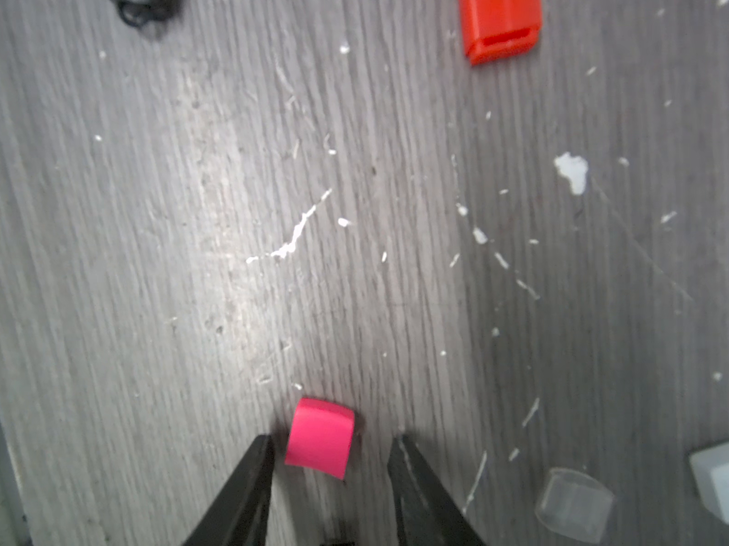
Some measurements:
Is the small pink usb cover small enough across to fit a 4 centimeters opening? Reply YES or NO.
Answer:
YES
